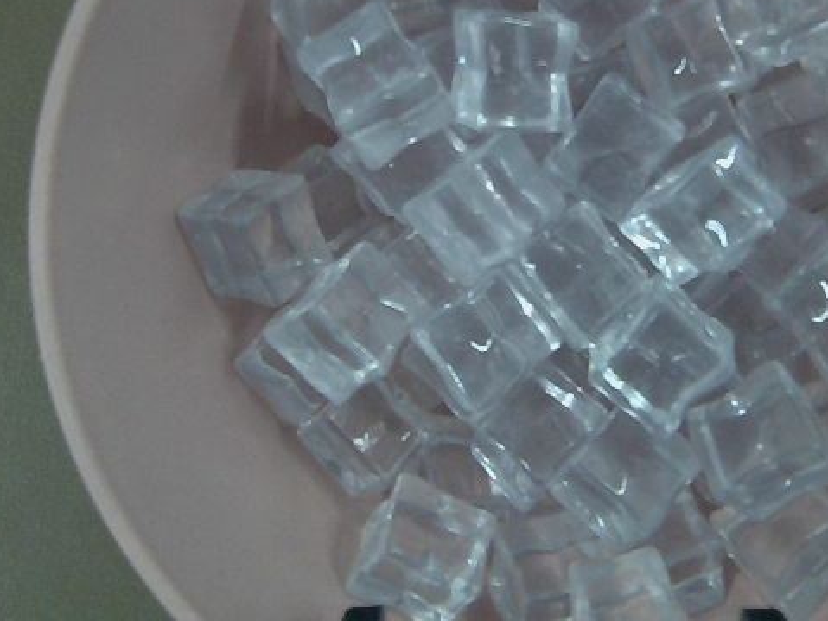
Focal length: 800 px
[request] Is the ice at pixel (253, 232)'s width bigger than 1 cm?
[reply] Yes
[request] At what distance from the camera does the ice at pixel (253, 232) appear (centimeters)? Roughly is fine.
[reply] 17 cm
